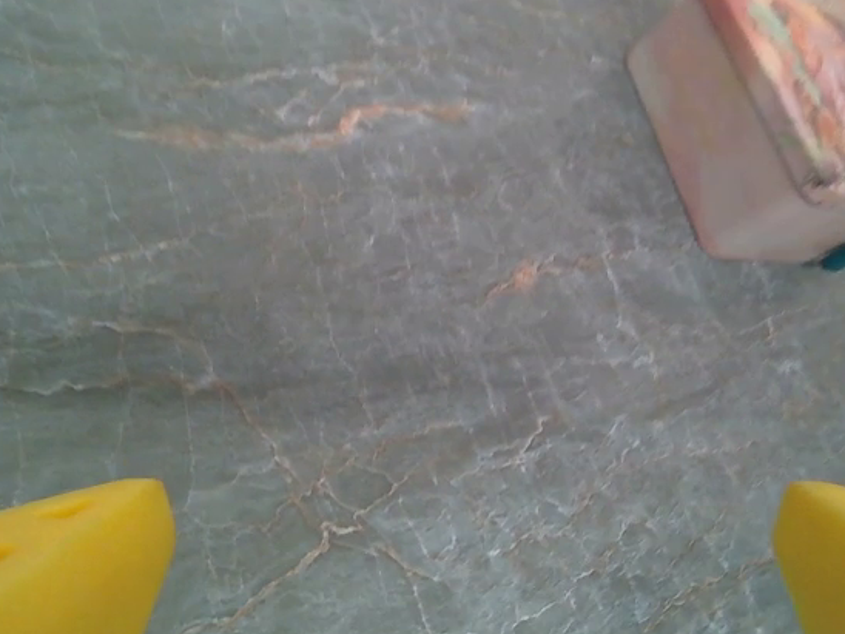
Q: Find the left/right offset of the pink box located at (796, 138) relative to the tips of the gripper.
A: right by 181 millimeters
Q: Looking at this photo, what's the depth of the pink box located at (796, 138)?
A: 338 millimeters
